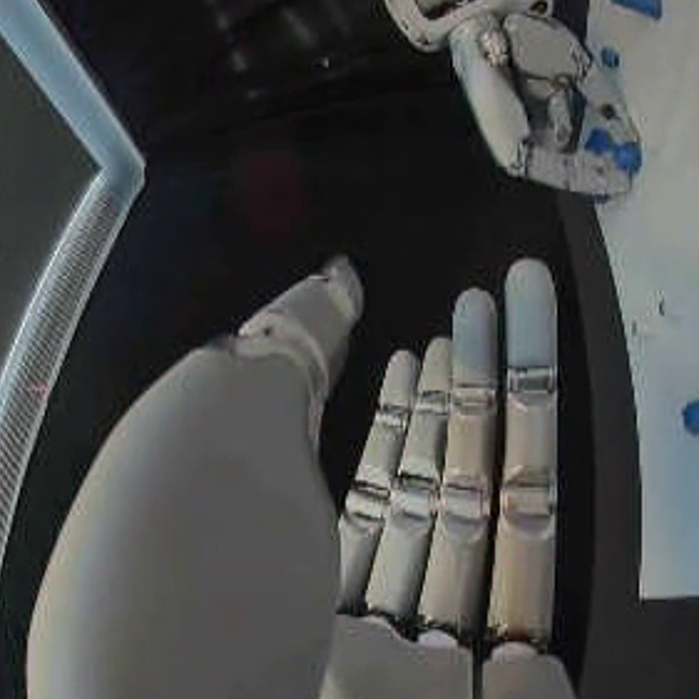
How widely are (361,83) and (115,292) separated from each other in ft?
3.902

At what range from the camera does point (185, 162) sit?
146.0 cm

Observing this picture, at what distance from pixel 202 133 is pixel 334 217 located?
3.235ft

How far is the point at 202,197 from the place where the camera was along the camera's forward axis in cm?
124.9

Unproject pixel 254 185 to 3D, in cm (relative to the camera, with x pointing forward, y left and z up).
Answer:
(116.3, 32.8, 49.0)

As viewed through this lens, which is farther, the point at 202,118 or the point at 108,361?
the point at 202,118

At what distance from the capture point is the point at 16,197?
925 millimetres

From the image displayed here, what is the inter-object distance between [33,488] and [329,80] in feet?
5.665

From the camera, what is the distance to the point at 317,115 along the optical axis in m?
1.253

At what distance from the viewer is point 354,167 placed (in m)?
1.041

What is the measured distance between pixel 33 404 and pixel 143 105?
1326mm

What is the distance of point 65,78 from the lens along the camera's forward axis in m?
1.105

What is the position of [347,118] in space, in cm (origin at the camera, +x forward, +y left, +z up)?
(118.2, -1.1, 69.5)

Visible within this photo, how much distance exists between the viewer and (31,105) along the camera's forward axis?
0.949 metres

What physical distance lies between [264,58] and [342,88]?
35.2 centimetres

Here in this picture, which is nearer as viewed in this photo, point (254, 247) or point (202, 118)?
point (254, 247)

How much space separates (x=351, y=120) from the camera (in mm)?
1165

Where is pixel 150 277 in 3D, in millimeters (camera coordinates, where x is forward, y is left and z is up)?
(1135, 743, 244)

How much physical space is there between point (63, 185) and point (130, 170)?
0.418 meters

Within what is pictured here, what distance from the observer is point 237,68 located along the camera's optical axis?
127.3 centimetres
